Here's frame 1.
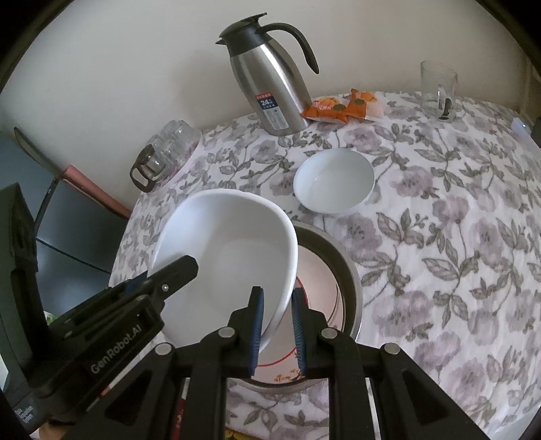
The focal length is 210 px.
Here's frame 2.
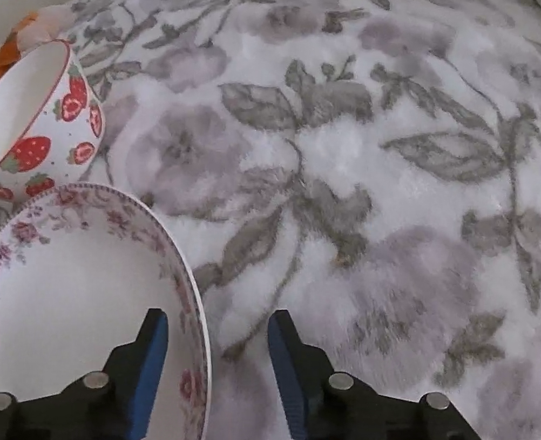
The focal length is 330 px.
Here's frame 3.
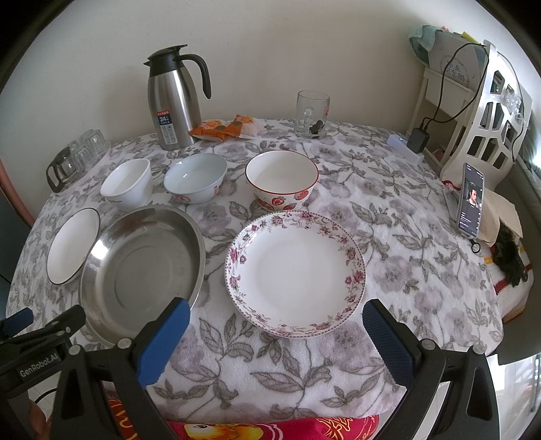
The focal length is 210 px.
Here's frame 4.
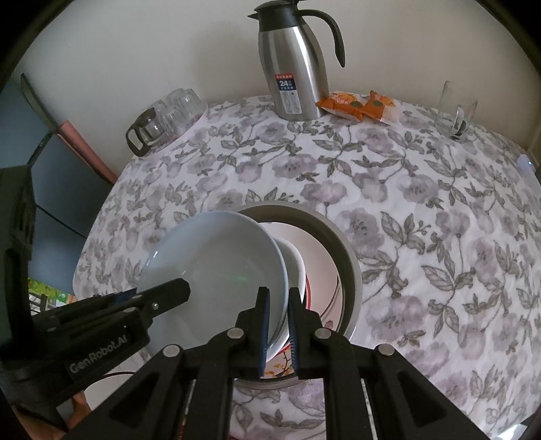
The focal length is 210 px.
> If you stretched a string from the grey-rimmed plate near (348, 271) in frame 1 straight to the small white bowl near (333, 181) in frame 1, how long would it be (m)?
0.15 metres
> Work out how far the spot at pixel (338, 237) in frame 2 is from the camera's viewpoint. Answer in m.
0.13 metres
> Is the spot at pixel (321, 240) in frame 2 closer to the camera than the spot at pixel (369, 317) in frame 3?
no
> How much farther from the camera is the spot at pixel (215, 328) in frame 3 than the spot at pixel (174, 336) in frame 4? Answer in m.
0.10 metres
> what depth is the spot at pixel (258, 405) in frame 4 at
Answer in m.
0.20 metres
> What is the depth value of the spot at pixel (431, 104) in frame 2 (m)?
0.15 metres
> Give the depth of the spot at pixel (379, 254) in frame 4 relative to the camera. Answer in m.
0.24 metres
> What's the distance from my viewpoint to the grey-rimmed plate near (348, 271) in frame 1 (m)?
0.23 metres
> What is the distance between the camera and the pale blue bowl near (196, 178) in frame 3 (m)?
0.36 metres
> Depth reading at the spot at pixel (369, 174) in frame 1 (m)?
0.25 metres
